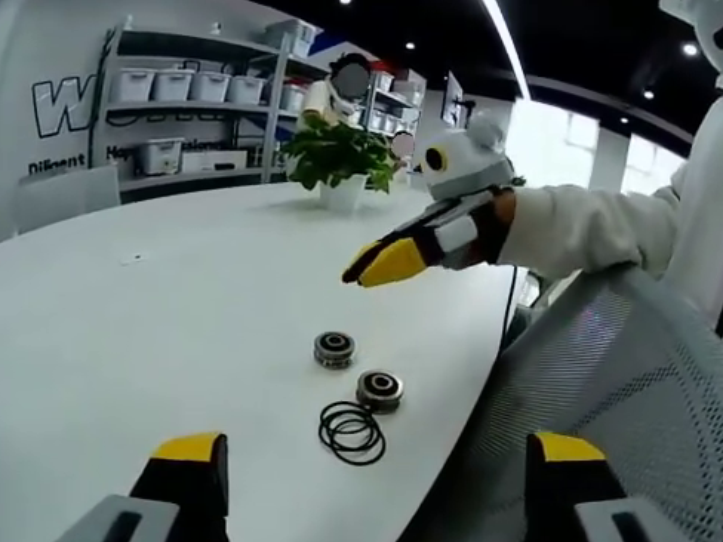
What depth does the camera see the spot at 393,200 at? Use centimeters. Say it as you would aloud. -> one hundred thirty-six centimetres
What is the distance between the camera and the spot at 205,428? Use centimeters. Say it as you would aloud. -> twenty-one centimetres
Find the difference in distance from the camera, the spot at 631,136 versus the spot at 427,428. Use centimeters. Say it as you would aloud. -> three hundred twenty-five centimetres
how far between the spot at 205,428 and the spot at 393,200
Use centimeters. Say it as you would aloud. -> one hundred twenty-six centimetres
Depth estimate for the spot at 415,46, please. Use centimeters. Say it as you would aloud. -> four hundred six centimetres
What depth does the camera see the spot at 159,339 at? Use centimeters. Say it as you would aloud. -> thirty centimetres
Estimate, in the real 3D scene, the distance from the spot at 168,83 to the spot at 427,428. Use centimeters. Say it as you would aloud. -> two hundred forty-two centimetres
